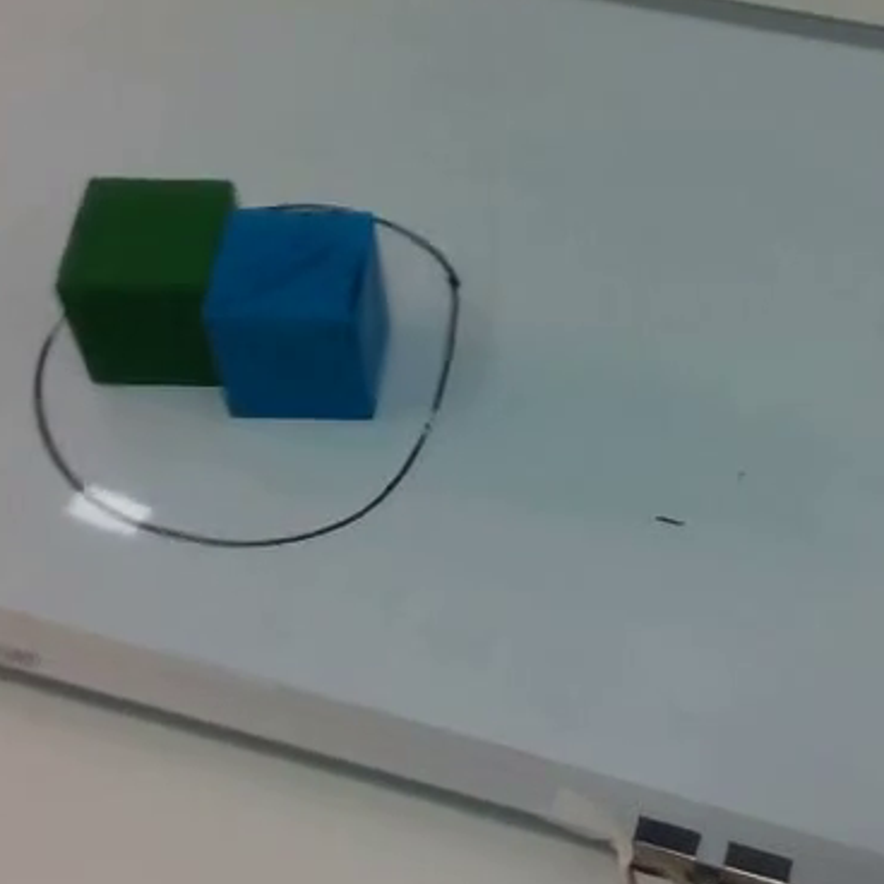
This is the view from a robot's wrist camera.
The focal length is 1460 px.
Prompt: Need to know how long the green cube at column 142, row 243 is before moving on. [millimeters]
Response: 67 mm

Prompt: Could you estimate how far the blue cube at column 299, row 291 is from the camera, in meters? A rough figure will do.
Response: 0.45 m

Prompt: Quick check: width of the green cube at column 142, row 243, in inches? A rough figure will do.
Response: 2 in

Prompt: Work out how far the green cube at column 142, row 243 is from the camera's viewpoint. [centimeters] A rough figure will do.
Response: 47 cm

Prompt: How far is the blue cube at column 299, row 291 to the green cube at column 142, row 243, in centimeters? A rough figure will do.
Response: 6 cm

